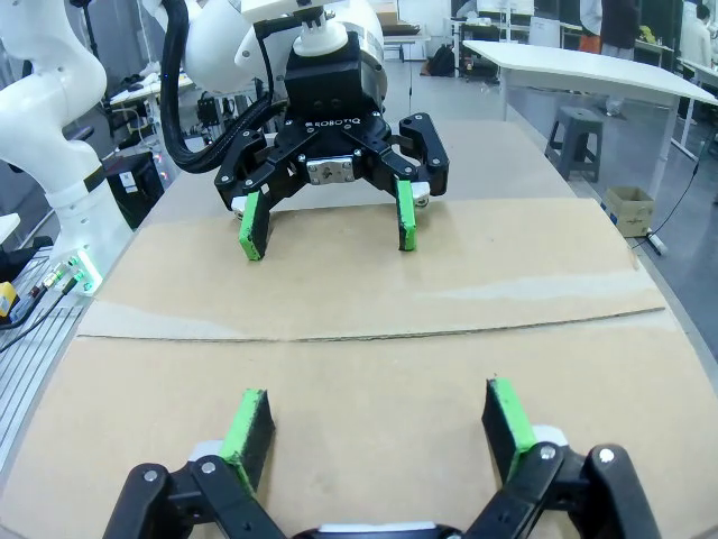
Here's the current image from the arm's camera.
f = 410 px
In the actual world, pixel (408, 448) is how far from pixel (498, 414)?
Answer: ~0.037m
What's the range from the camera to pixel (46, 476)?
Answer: ~0.121m
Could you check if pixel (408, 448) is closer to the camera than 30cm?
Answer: yes
